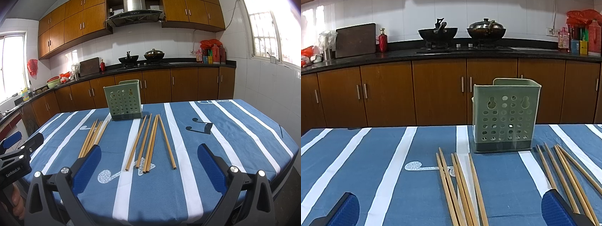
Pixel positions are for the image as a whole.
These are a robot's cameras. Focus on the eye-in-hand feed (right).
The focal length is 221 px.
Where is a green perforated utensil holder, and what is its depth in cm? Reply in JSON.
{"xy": [505, 118], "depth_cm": 42.4}
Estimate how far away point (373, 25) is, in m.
1.786
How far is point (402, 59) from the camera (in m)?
1.435
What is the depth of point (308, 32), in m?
1.776
